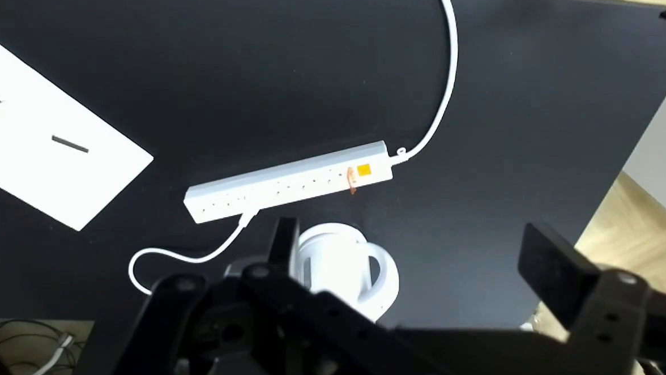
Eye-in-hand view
Estimate how far from the lens the point at (x=453, y=206) is. Use a full sentence. The point at (x=453, y=206) has a depth from the camera of 28.5 in.
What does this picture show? It shows a gripper's view of a black table with a white power strip, a white object with a handle and a flat white panel on it.
From this vantage point, how far off is the point at (x=455, y=148)? Use a full sentence. The range from the camera to the point at (x=455, y=148) is 25.7 in.
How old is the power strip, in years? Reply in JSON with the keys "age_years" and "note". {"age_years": null, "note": "The age can't be told from a photo."}
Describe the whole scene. A white power strip lies on a black tabletop, with a white cable at each end and an orange switch near one end. A white object with a handle, like a mug or jug, sits below it, and a flat white panel with a dark slot is on the left. Dark gripper parts show along the bottom, and a light wood-coloured surface is visible at the right.
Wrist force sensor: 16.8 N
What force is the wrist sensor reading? The wrist force sensor reads 16.8 N.
